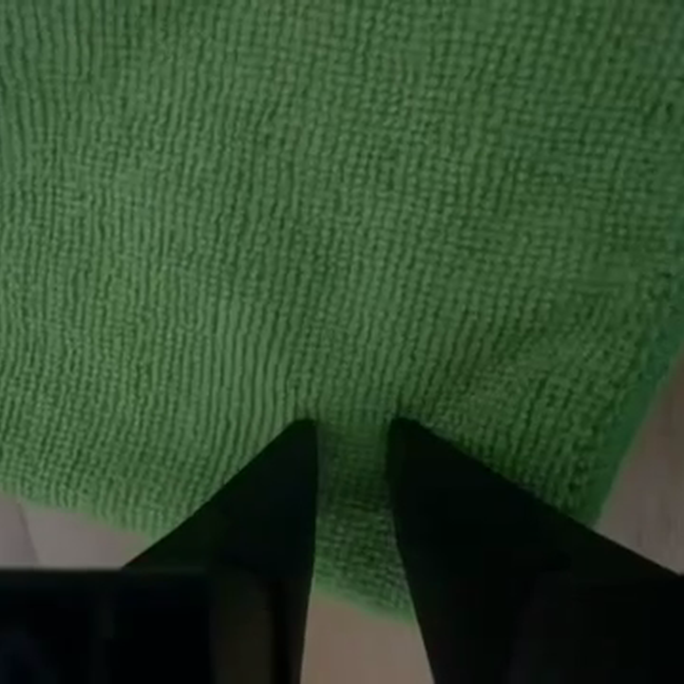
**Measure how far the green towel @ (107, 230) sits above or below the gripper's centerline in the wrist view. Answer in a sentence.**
You need 1.4 inches up.

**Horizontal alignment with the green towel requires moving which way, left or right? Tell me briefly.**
Going by the photo, left.

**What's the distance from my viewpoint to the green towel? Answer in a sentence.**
It's 4.5 inches away.

